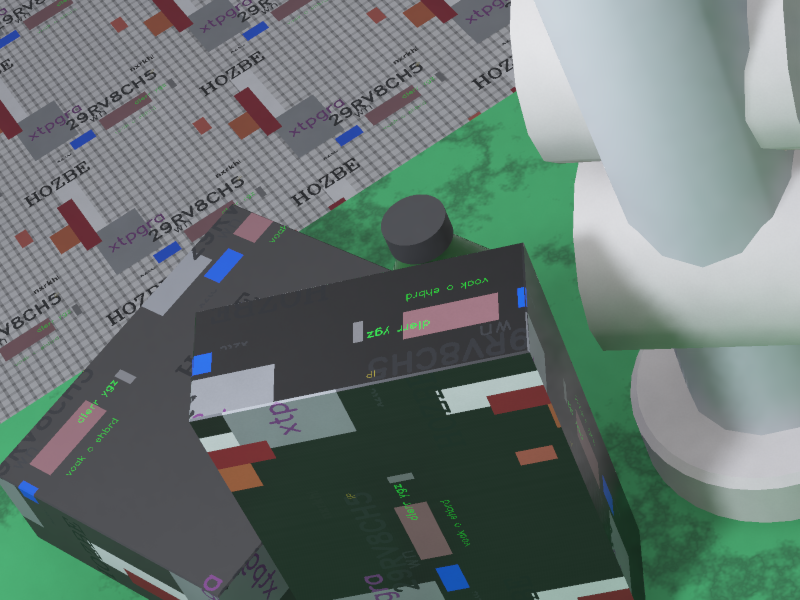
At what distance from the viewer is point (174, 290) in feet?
4.281

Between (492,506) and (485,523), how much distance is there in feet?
0.042

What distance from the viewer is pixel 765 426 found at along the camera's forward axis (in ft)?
3.792

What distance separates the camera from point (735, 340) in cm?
109.4

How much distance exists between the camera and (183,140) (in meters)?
2.774

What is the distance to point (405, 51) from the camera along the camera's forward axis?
275.7 centimetres

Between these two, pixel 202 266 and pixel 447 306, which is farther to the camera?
pixel 202 266

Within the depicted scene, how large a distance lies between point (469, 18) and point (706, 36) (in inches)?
71.53

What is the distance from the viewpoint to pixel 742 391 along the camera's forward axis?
113.7 cm

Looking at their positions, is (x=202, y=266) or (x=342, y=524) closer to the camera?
(x=342, y=524)

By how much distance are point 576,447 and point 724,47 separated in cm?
19.3

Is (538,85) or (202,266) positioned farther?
(202,266)

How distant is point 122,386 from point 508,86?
57.09 inches

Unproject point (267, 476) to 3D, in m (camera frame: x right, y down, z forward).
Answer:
(-0.057, 0.076, 1.054)

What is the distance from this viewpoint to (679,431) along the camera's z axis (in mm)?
1177

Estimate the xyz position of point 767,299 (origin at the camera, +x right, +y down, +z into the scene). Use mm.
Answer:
(159, 0, 1065)

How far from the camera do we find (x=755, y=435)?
1.162 m

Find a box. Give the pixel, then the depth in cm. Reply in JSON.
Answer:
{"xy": [415, 438], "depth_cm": 103.5}
